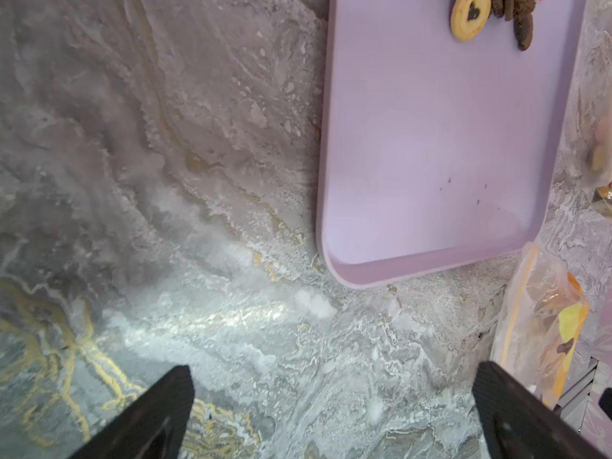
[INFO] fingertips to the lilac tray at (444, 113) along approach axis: 14.8 centimetres
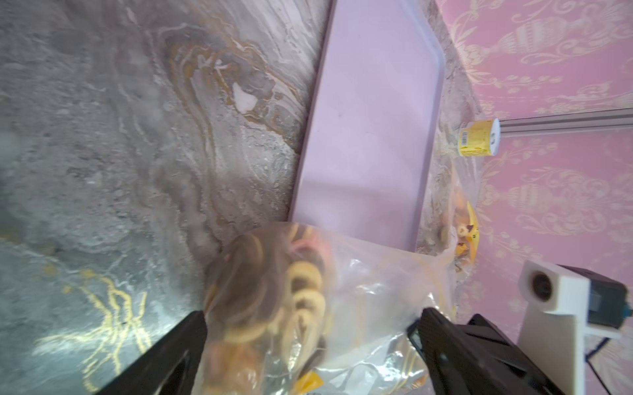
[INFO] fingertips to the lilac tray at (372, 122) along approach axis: 23.1 centimetres
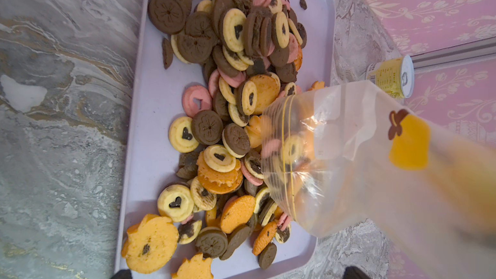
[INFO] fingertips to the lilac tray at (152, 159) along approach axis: 9.9 centimetres
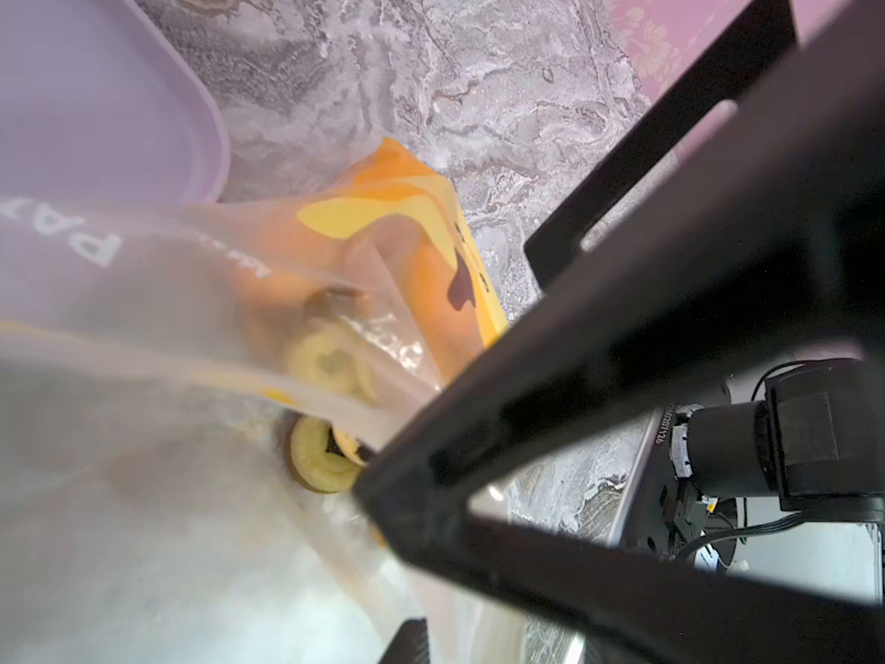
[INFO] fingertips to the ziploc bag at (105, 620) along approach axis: 3.1 centimetres
